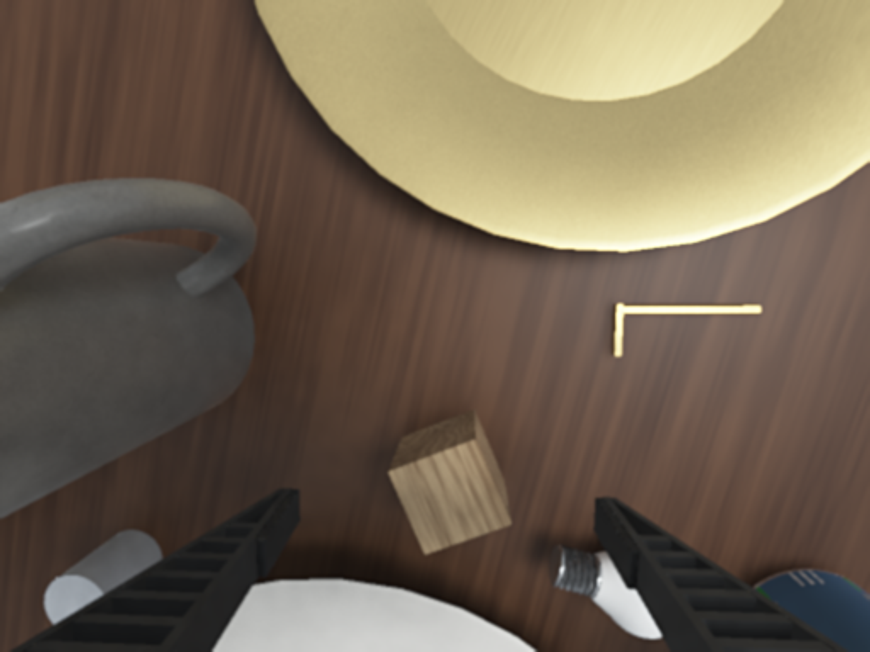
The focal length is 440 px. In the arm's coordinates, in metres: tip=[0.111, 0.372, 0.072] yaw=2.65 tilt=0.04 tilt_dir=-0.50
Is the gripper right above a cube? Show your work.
Cube: at (449, 483)
Spot straight below the gripper: (448, 477)
Error right in the image ≈ 0.001 m
Error up in the image ≈ -0.002 m
Image right, in the arm's axes = (cos(yaw), sin(yaw)) = (cos(2.65), sin(2.65)) = (-0.882, 0.472)
Image up, in the arm's axes = (-sin(yaw), cos(yaw)) = (-0.472, -0.882)
Move = error right × image right + error up × image up = 0.001 × (-0.882, 0.472) + (-0.002) × (-0.472, -0.882) = (0.000, 0.002) m
New position = tip + move = (0.111, 0.372) + (0.000, 0.002) = (0.111, 0.374) m
Distance to move = √(0.000² + 0.002²) = 0.002 m
Lined up (within 0.02 m)? 0.002 < 0.02, so yes
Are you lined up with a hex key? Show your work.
Hex key: at (670, 309)
Spot straight below the gripper: (448, 477)
Error right in the image ≈ 0.076 m
Error up in the image ≈ 0.052 m
Image right, in the arm's axes = (cos(yaw), sin(yaw)) = (cos(2.65), sin(2.65)) = (-0.882, 0.472)
Image up, in the arm's axes = (-sin(yaw), cos(yaw)) = (-0.472, -0.882)
Move = error right × image right + error up × image up = 0.076 × (-0.882, 0.472) + 0.052 × (-0.472, -0.882) = (-0.092, -0.010) m
New position = tip + move = (0.111, 0.372) + (-0.092, -0.010) = (0.019, 0.362) m
Distance to move = √((-0.092)² + (-0.010)²) = 0.093 m
Lined up (within 0.02 m)? 0.093 ≥ 0.02, so no
